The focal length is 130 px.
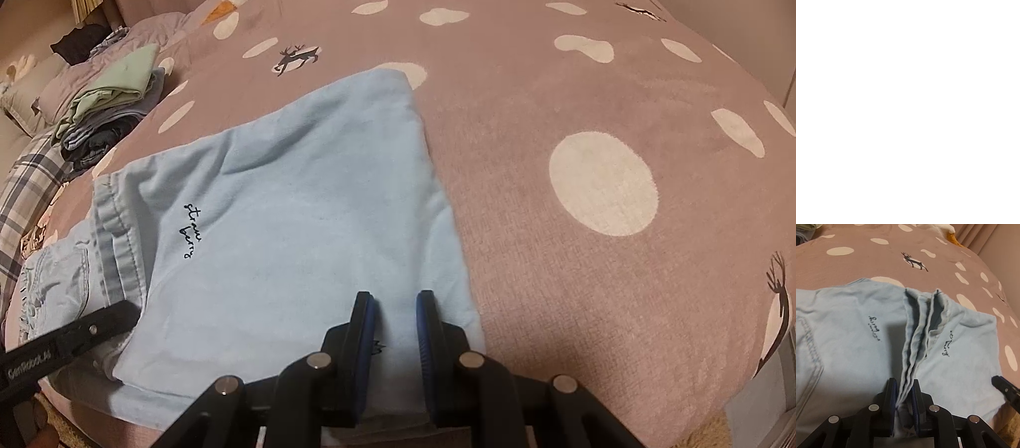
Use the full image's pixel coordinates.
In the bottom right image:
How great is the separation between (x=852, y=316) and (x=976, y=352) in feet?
0.59

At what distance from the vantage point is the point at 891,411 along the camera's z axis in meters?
0.07

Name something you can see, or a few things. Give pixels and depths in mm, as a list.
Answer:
- pale blue pants (822, 340): 99 mm

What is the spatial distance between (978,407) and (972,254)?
2.964ft

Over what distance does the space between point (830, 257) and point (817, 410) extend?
0.931ft

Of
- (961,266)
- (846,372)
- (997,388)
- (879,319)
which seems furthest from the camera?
(961,266)

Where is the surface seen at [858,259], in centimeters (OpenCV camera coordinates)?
(-10.3, -16.9, 23.8)

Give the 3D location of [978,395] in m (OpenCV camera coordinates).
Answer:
(0.094, 0.076, 0.144)

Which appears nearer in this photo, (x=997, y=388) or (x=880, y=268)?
(x=997, y=388)

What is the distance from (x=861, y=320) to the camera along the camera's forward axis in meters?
0.13

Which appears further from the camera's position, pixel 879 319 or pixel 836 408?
pixel 879 319

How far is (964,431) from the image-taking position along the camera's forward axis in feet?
0.19

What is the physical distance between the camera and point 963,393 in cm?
13.7

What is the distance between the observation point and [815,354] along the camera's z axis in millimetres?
90

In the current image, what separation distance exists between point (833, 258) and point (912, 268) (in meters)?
0.19

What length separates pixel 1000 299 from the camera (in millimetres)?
612

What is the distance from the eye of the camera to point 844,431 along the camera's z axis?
0.177 ft

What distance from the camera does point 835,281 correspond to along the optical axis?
0.555 feet
